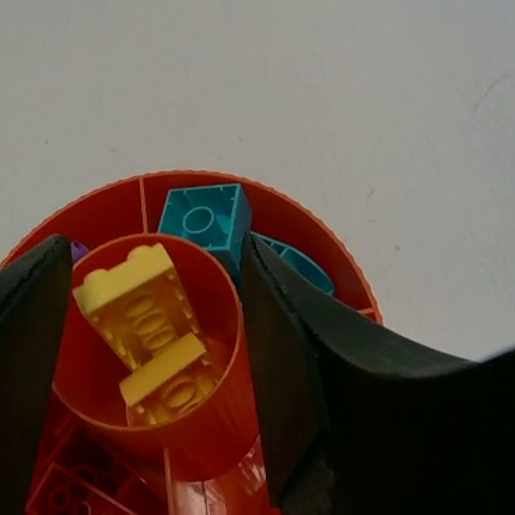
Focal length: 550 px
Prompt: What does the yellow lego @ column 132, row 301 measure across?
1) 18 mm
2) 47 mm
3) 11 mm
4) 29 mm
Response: 4) 29 mm

